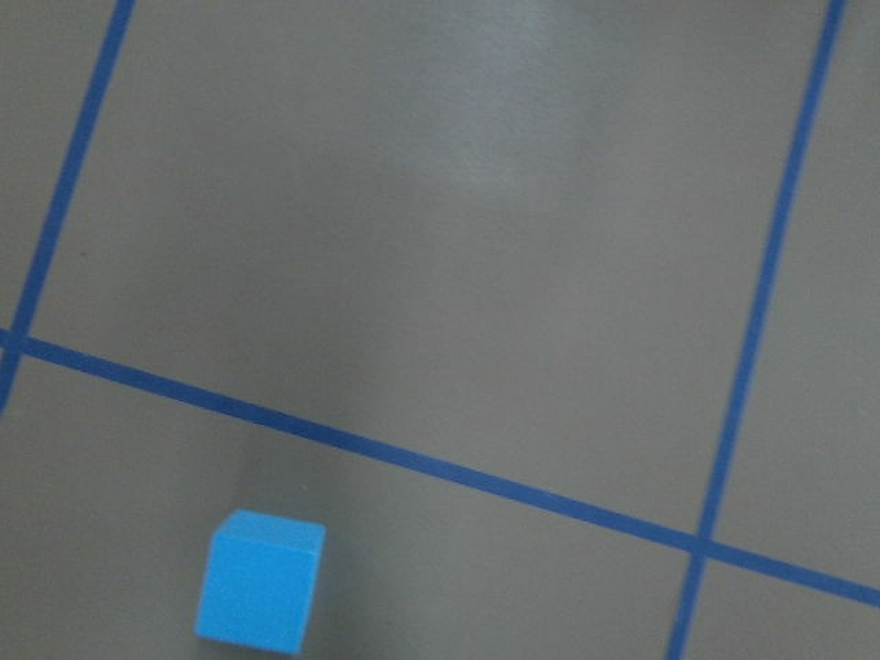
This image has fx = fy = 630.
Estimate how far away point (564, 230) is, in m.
0.338
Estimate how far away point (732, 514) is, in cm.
33.4
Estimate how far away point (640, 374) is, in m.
0.336
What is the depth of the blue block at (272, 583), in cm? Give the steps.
Physical span ≈ 4.7 cm
Endpoints: (207, 570), (312, 591)
Span in the image = √((312 - 207)² + (591 - 570)²) = 107 px
Depth = focal length × physical span / span in the image = 630 × 4.7 / 107 = 27.7 cm
